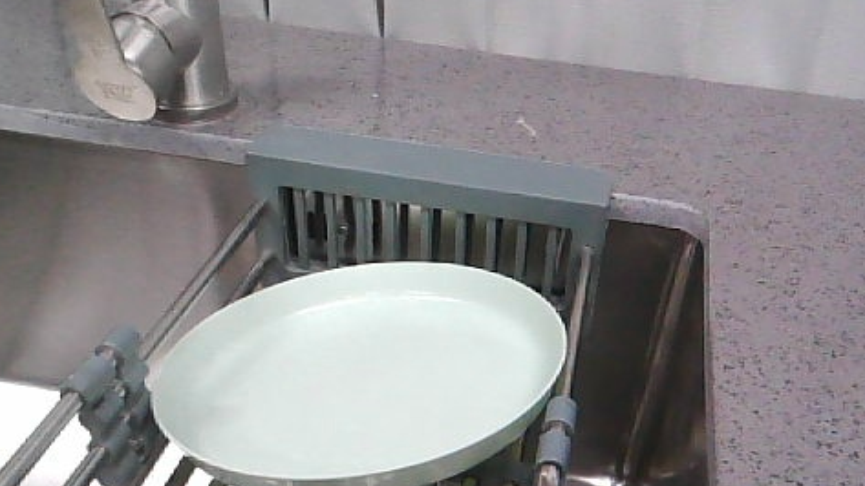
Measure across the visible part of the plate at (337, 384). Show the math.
True size ≈ 17.7 cm
Edge pixels: (156, 418), (566, 343)
Size in the image = √((566 - 156)² + (418 - 343)²) = 417 px
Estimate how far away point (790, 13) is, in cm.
58.4
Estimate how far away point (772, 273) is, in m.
0.427
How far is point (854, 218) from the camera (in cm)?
47.4
